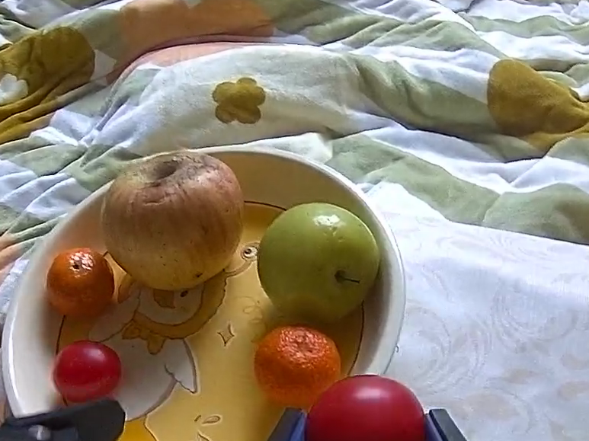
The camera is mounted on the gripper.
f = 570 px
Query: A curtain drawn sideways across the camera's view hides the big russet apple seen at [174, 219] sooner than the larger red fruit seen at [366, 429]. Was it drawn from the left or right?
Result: left
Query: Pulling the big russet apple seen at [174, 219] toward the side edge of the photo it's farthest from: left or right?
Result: right
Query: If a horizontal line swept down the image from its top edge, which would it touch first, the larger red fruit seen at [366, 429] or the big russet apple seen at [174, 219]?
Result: the big russet apple
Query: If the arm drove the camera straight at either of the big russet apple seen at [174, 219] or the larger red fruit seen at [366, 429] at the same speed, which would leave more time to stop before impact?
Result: the big russet apple
